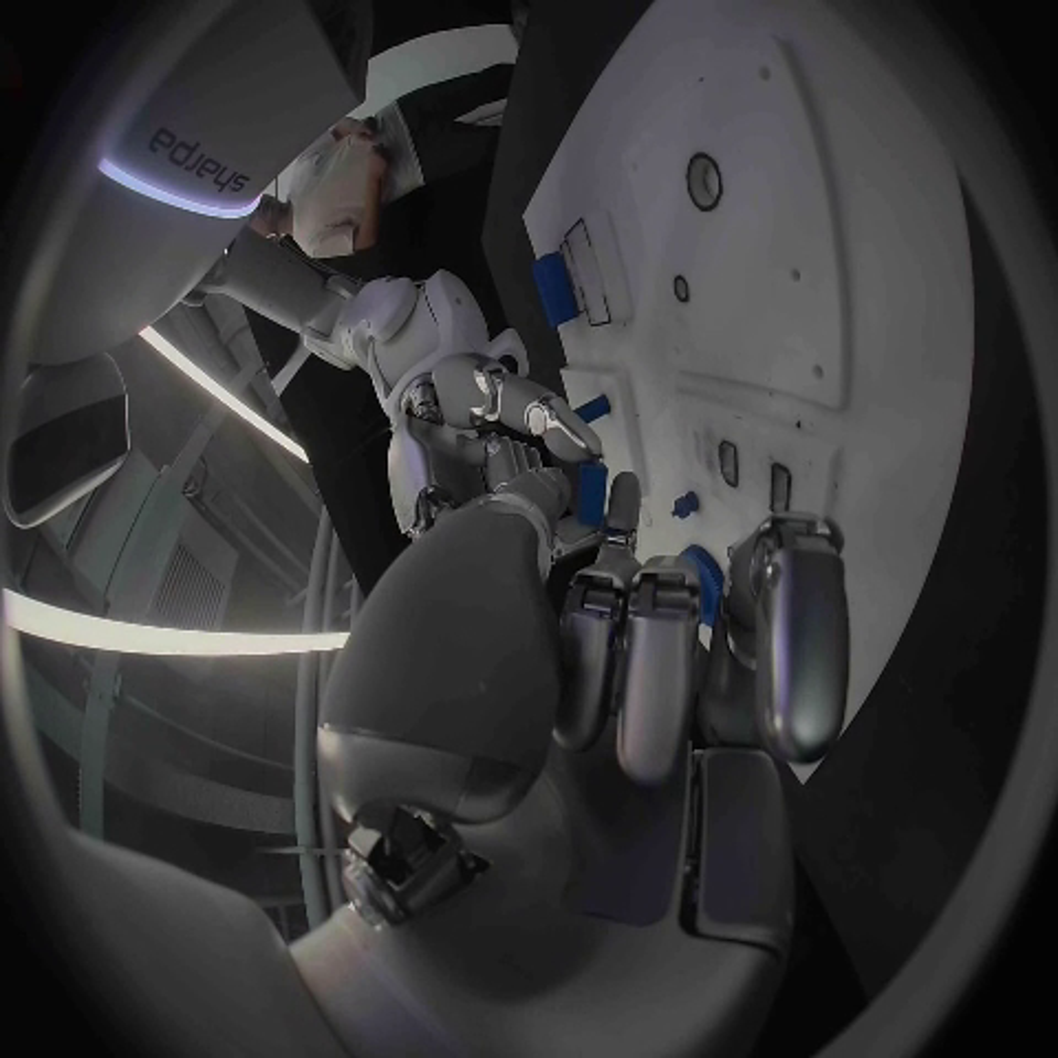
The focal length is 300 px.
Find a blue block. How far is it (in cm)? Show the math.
Position in the image: (552, 281)
Endpoints: (545, 257), (565, 320)
Apparent size = sqrt((565 - 545)**2 + (320 - 257)**2) = 66 px
Physical size ~ 5.5 cm
Distance from the camera = focal length * physical size / apparent size = 300 * 5.5 / 66 = 25.0 cm
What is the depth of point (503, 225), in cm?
39.5
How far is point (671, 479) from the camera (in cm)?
23.7
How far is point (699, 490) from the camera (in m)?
0.20
